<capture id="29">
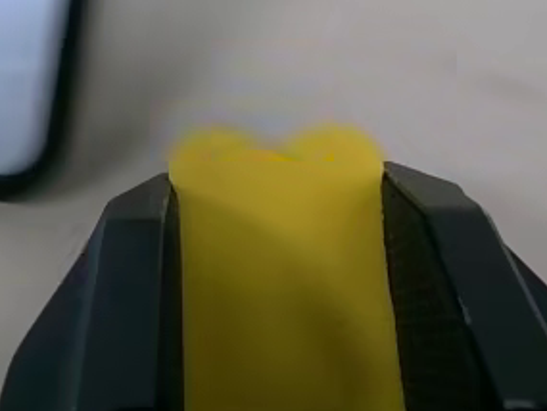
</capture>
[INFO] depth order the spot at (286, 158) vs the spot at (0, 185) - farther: The spot at (0, 185)
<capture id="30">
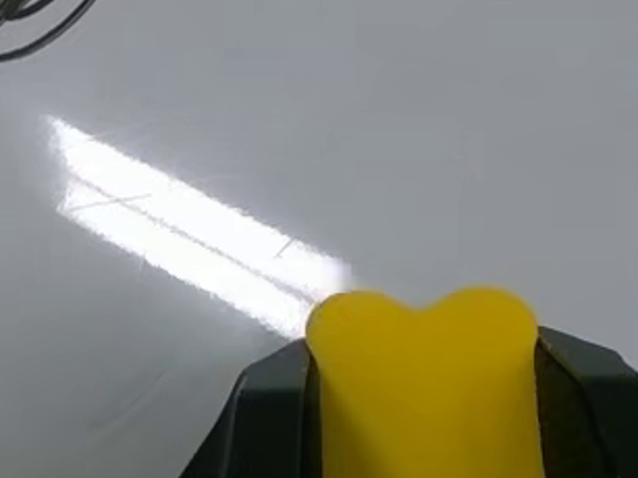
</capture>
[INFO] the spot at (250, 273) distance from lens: 0.13 metres
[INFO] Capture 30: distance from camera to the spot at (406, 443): 0.09 metres
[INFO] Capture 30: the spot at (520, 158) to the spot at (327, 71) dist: 0.03 metres
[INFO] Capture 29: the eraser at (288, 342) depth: 0.09 metres
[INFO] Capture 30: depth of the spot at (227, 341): 0.12 metres
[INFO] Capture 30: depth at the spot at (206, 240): 0.13 metres
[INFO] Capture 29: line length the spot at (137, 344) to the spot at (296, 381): 0.03 metres
